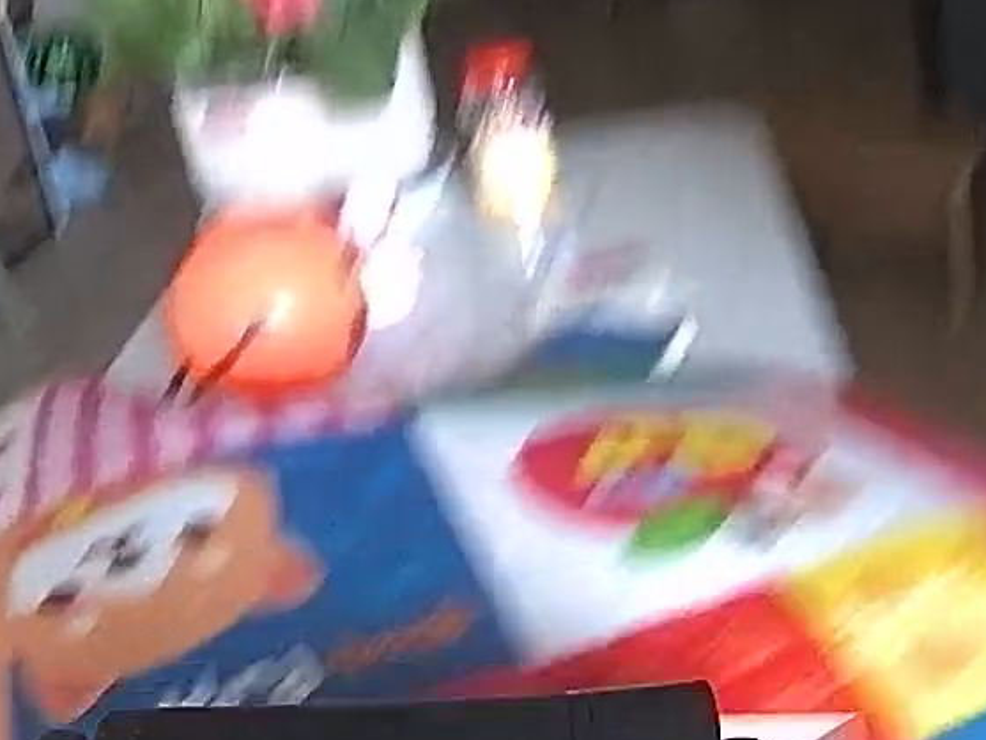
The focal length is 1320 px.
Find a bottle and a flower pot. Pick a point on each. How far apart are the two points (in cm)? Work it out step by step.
Bottle: at (503, 115), depth ≈ 124.8 cm
Flower pot: at (257, 140), depth ≈ 121.4 cm
Gap across the image ≈ 23.6 cm
Depth gap = 124.8 − 121.4 = 3.4 cm
Straight-line distance = √(gap across the image² + depth gap²) = √(23.6² + 3.4²) = 23.8 cm
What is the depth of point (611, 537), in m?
0.507
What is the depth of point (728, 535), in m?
0.492
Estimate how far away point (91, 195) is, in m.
3.118
